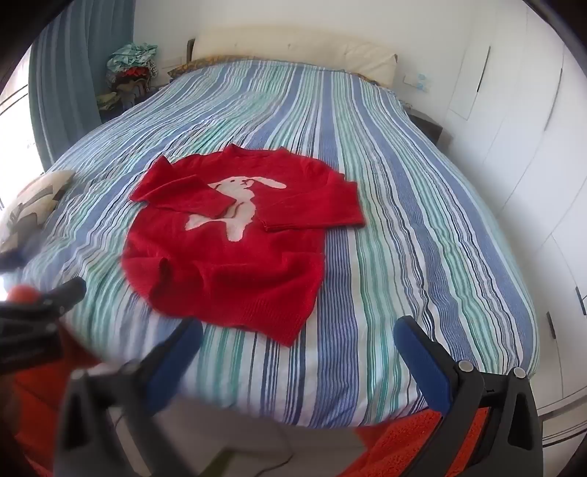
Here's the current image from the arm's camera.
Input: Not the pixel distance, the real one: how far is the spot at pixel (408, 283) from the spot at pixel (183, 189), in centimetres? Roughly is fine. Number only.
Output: 45
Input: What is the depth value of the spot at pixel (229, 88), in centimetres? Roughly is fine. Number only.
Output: 110
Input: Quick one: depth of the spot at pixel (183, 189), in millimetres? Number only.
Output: 401
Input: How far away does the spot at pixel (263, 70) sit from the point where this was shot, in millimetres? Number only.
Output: 1177
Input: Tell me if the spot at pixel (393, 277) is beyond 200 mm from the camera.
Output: Yes
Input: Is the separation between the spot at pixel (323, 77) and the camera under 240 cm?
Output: Yes
